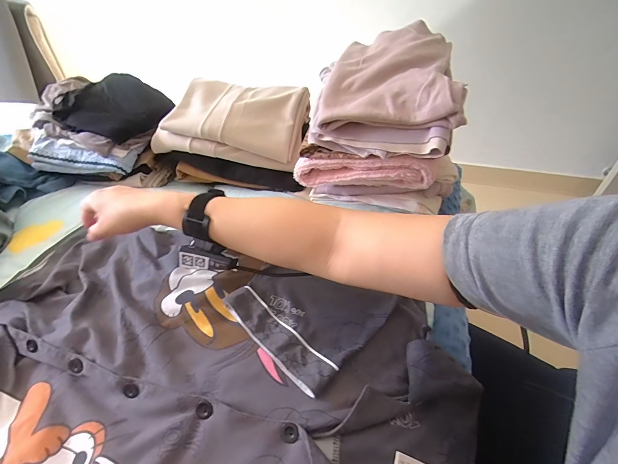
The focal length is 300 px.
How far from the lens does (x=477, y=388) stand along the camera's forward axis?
0.337m

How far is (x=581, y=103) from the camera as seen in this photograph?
3.432 ft

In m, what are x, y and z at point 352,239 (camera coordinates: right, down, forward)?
(0.043, 0.007, 0.296)

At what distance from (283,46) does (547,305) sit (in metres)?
1.438

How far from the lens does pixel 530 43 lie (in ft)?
2.622

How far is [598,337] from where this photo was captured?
0.175 meters

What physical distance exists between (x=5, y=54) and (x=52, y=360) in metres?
2.014

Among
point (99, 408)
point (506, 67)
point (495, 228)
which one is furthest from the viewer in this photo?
point (506, 67)

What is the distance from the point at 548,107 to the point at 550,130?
0.465ft

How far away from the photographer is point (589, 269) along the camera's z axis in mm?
175

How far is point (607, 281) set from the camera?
0.166 metres

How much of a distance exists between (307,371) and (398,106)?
1.243 feet

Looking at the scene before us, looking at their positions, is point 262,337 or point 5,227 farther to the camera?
point 5,227

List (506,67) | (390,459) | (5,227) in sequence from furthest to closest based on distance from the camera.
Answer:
(506,67)
(5,227)
(390,459)

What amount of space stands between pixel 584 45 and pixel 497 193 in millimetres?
731

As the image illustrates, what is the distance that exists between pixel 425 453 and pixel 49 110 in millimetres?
861

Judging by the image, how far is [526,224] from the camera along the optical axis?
206 millimetres

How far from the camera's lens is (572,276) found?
179 mm

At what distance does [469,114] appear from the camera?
117.0 centimetres

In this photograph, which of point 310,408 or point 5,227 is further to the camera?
point 5,227

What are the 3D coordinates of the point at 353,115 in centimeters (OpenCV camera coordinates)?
(6.6, -17.2, 44.1)

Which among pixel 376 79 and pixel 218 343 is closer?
pixel 218 343

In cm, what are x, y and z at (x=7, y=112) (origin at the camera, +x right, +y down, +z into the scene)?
(-96.0, -37.9, 95.2)
